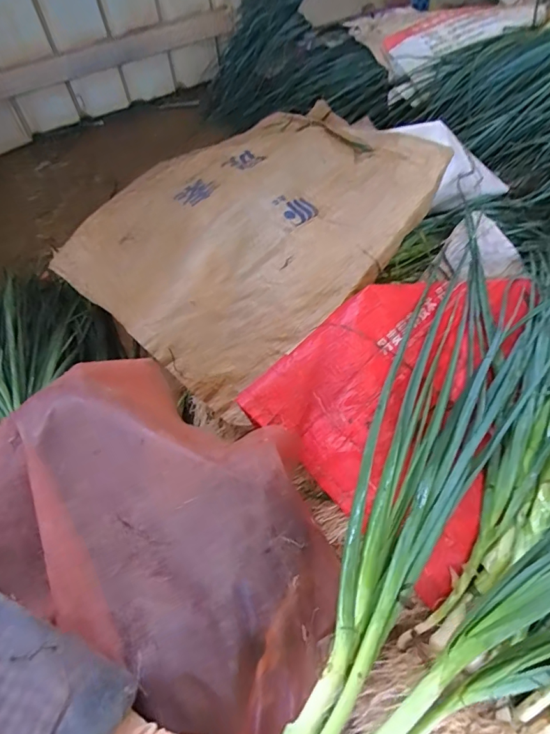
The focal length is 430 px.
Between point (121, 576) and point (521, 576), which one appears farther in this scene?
point (521, 576)

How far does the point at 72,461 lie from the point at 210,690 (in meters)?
0.20

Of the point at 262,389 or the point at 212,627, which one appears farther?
the point at 262,389

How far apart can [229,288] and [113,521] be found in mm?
377

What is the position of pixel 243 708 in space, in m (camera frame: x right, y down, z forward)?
(-0.022, 0.242, 0.308)

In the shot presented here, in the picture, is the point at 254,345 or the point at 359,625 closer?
the point at 359,625

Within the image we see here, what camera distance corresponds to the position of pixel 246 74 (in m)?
1.42

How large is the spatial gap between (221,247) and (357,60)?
1.03m

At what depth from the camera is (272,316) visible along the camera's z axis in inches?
24.19

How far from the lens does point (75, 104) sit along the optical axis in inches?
55.89

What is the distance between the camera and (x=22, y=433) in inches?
14.59

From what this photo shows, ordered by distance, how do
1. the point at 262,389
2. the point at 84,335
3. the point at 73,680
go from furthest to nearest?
the point at 84,335 → the point at 262,389 → the point at 73,680

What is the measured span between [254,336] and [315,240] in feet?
0.54

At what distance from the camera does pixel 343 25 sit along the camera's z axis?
1400 millimetres

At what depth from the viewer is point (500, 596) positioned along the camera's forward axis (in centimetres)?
35.3

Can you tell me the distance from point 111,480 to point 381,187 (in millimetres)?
566

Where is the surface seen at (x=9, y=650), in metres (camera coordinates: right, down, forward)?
(-0.165, 0.176, 0.270)

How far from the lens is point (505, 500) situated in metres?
0.46

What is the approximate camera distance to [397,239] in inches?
24.20

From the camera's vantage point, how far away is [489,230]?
27.71 inches

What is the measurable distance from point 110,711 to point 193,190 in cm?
67.3

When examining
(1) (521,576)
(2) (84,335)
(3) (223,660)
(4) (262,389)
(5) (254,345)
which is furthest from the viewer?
(2) (84,335)

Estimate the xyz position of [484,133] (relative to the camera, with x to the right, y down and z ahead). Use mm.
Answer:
(519, -579, 1074)
